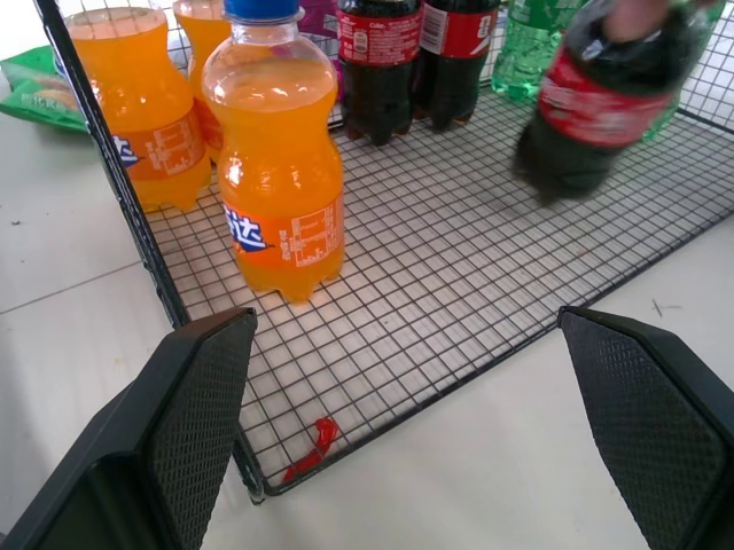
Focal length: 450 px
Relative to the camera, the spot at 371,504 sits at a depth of 7.4 in.
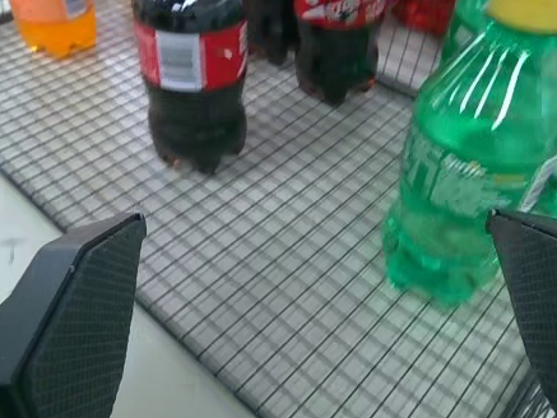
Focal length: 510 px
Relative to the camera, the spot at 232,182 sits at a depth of 12.5 in.
